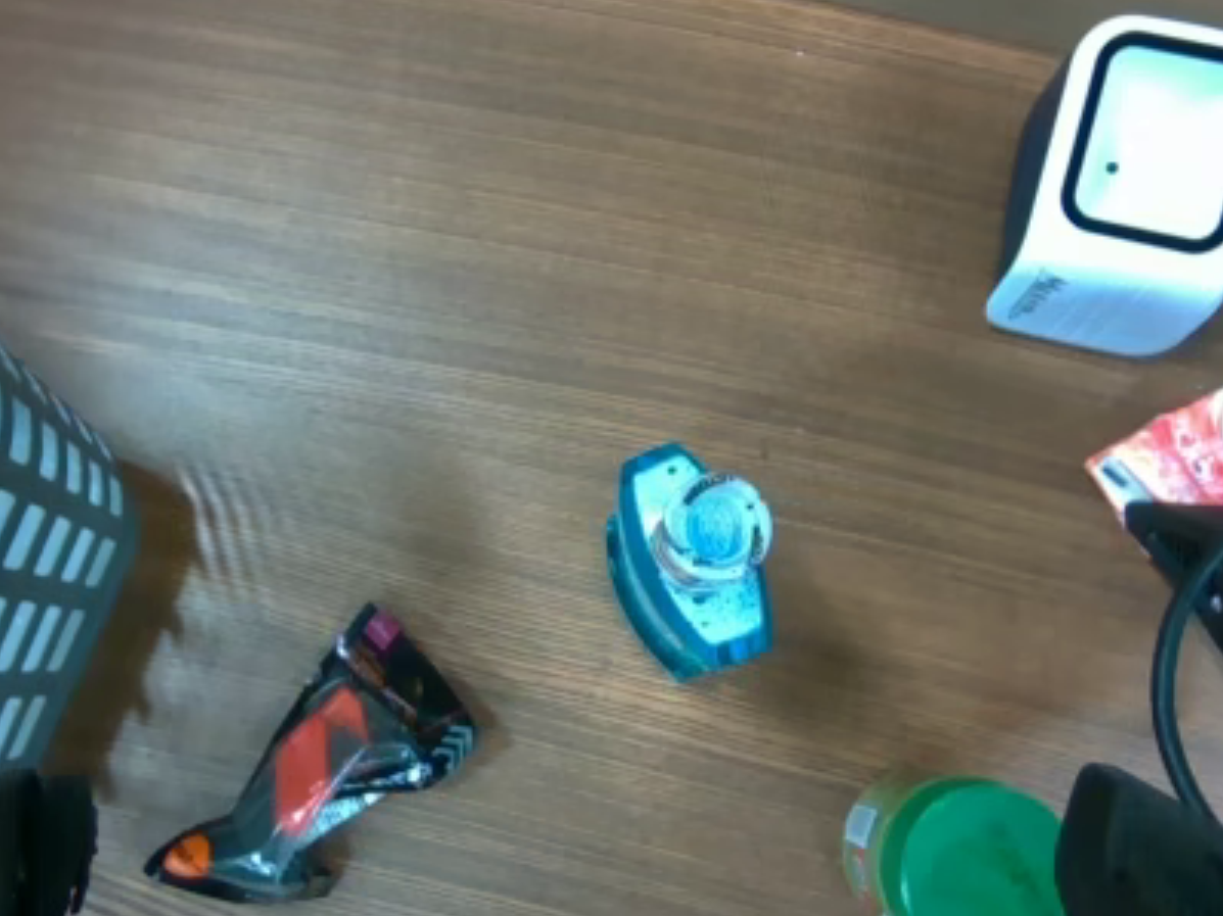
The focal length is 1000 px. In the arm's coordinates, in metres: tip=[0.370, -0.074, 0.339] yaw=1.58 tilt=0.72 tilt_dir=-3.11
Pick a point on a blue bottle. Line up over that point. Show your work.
Blue bottle: pixel (691, 531)
Spot straight below the gripper: (575, 761)
Offset right in the picture ≈ 0.033 m
Offset up in the picture ≈ 0.066 m
Picture right, in the arm's axes = (cos(yaw), sin(yaw)) = (cos(1.58), sin(1.58)) = (-0.009, 1.000)
Picture up, in the arm's axes = (-sin(yaw), cos(yaw)) = (-1.000, -0.009)
Move = offset right * picture right + offset up * picture up = 0.033 * (-0.009, 1.000) + 0.066 * (-1.000, -0.009) = (-0.066, 0.032) m
New position = tip + move = (0.370, -0.074) + (-0.066, 0.032) = (0.304, -0.042) m
Length of the move = sqrt((-0.066)^2 + 0.032^2) = 0.073 m
Lined up before the move (within 0.02 m)? 0.073 >= 0.02, so no
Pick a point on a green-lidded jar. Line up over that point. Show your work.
Green-lidded jar: pixel (948, 837)
Spot straight below the gripper: (575, 761)
Offset right in the picture ≈ 0.131 m
Offset up in the picture ≈ -0.023 m
Picture right, in the arm's axes = (cos(yaw), sin(yaw)) = (cos(1.58), sin(1.58)) = (-0.009, 1.000)
Picture up, in the arm's axes = (-sin(yaw), cos(yaw)) = (-1.000, -0.009)
Move = offset right * picture right + offset up * picture up = 0.131 * (-0.009, 1.000) + (-0.023) * (-1.000, -0.009) = (0.022, 0.131) m
New position = tip + move = (0.370, -0.074) + (0.022, 0.131) = (0.392, 0.057) m
Length of the move = sqrt(0.022^2 + 0.131^2) = 0.133 m
Lined up before the move (within 0.02 m)? 0.133 >= 0.02, so no
